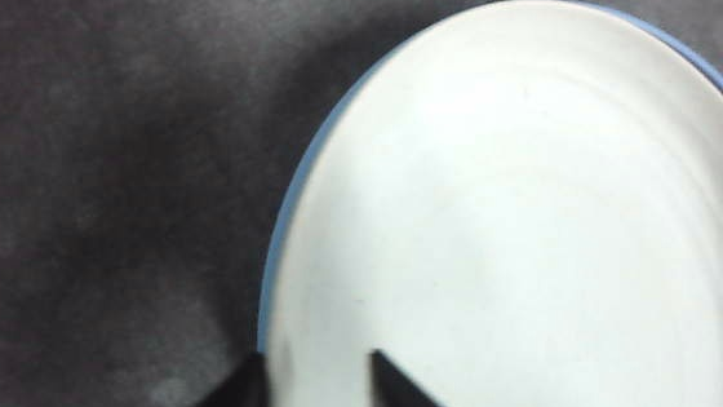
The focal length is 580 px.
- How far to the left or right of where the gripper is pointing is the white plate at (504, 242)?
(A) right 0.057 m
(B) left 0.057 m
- A
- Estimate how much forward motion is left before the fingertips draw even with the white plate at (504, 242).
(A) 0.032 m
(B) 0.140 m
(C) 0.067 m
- C
